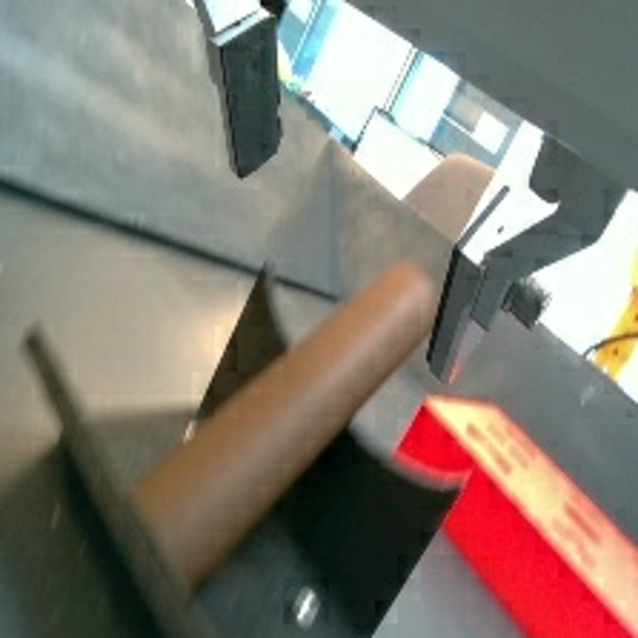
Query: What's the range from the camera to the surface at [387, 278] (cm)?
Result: about 21.7 centimeters
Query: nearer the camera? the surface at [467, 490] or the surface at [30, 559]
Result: the surface at [30, 559]
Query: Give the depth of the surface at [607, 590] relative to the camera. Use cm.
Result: about 28.1 centimeters
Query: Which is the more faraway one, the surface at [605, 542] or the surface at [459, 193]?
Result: the surface at [459, 193]
